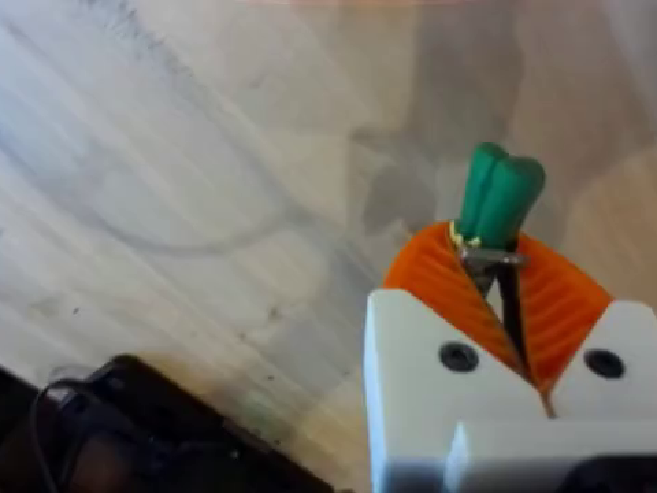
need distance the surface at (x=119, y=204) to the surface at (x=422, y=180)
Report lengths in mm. Roughly 146 mm
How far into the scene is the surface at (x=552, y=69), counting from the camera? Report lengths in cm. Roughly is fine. Roughly 20 cm
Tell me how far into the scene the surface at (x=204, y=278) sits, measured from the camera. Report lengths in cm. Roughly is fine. Roughly 27 cm
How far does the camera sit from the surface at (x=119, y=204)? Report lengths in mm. Roughly 247 mm
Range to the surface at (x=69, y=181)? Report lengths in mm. Roughly 242 mm
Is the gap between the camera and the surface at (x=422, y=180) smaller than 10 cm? No
